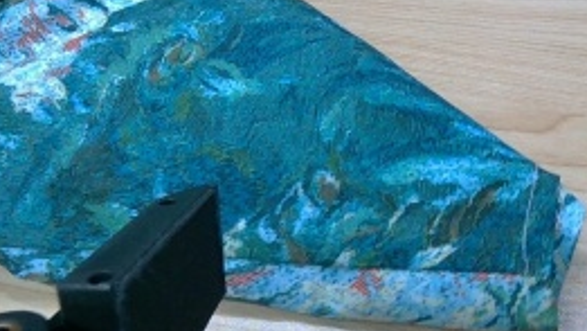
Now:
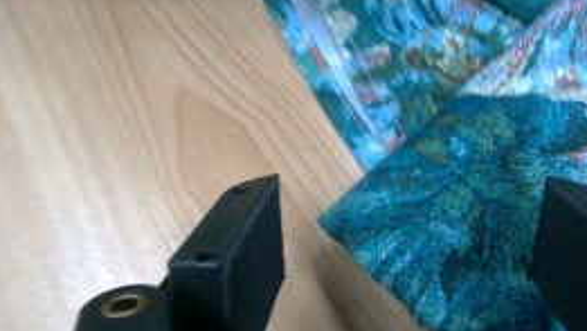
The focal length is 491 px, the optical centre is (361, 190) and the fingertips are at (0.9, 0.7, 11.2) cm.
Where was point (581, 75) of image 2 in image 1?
[15, 61]
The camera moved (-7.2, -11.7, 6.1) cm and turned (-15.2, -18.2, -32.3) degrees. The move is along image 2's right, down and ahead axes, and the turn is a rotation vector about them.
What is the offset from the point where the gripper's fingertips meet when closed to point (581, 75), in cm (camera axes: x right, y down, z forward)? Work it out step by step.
Match in image 1: (15, 61)
Lens distortion: small
With the camera's turn undone = (15, 61) rotated by (15.2, 18.2, 32.3) degrees = (325, -191)
Shift in y = -191 - 75 = -266 px
Pixels from centre = -191 - 190 = -381 px
Depth = (focal length * move down - pixels from centre * move ahead) / shift = (491 * (-11.7) - (-381) * 6.1) / (-266) = (-5744.7 - (-2324.1)) / (-266) = -3420.6 / (-266) = 12.9 cm
Right of the camera = (x - centre x) * depth / focal length = (581 - 361) * 12.9 / 491 = 5.8 cm
Down from the camera = (y - centre y) * depth / focal length = (75 - 190) * 12.9 / 491 = -3.0 cm
From the fingertips = (right, down, depth) - fingertips = (5.8, -3.0, 12.9) - (0.9, 0.7, 11.2) = (4.9, -3.7, 1.7) cm
Would closing now pinch that exact spot? no
